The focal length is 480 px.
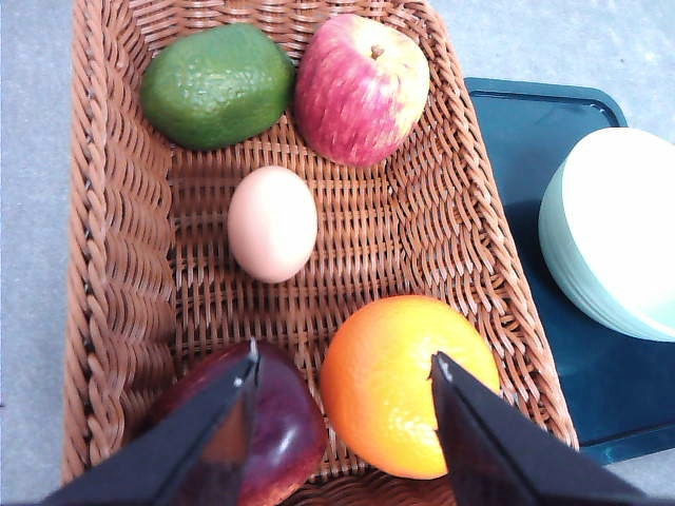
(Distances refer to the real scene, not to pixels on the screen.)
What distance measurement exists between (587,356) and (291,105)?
0.801 ft

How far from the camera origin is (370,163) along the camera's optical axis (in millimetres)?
273

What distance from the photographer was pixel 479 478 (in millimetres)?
93

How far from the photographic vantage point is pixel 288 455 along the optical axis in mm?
171

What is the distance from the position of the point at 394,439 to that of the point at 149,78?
0.642 ft

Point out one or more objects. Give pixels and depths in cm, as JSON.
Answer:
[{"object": "egg", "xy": [272, 225], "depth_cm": 22.0}]

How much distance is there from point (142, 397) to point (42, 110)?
176 millimetres

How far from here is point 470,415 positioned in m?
0.096

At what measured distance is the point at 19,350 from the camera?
0.217 m

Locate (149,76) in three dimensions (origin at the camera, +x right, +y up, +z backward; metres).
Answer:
(-0.095, 0.083, -0.228)

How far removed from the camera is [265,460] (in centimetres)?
16.7

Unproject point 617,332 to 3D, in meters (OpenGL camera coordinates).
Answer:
(0.178, -0.054, -0.322)

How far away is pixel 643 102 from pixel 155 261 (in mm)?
429

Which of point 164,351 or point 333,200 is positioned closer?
point 164,351

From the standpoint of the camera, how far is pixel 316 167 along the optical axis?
0.949 ft

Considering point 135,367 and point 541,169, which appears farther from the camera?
point 541,169

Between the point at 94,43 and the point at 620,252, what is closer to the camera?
the point at 94,43

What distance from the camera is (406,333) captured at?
0.655ft
